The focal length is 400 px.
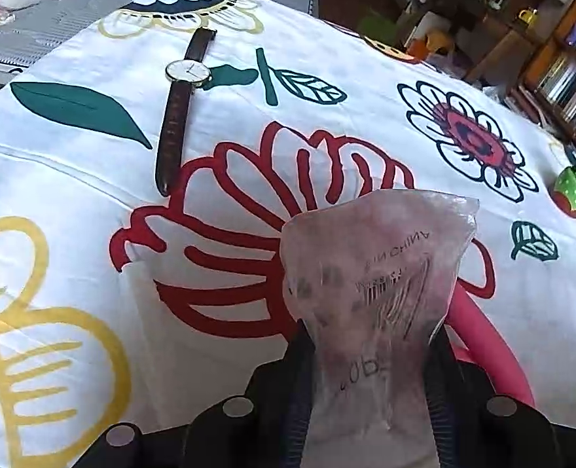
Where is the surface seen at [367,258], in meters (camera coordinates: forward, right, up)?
(0.118, 0.023, -0.007)

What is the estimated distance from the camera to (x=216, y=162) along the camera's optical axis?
0.208 metres

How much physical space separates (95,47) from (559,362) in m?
0.369

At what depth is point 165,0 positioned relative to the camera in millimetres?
327

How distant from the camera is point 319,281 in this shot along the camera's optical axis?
0.119 m

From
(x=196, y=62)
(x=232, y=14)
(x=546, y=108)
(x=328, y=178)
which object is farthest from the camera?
(x=546, y=108)

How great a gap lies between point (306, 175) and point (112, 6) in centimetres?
115.8

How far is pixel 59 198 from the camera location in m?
0.164

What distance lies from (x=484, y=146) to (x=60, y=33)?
1027mm

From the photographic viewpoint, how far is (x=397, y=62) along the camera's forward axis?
0.391 meters

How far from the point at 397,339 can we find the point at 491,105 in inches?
15.73

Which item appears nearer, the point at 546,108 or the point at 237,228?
the point at 237,228

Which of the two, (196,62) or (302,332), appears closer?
(302,332)

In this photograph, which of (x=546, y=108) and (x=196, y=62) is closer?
(x=196, y=62)

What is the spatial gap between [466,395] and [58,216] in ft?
0.552

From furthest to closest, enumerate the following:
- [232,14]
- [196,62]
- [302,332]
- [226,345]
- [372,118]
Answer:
[232,14]
[372,118]
[196,62]
[226,345]
[302,332]

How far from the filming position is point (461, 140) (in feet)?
1.062

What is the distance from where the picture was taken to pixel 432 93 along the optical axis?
1.210 ft

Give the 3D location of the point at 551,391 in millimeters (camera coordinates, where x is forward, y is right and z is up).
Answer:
(174, 139, -89)

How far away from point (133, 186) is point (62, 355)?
0.284 feet

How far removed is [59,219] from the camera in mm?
157

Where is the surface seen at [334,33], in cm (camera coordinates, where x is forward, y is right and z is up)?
(39.2, 4.2, 21.4)

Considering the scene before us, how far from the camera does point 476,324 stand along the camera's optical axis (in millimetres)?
158
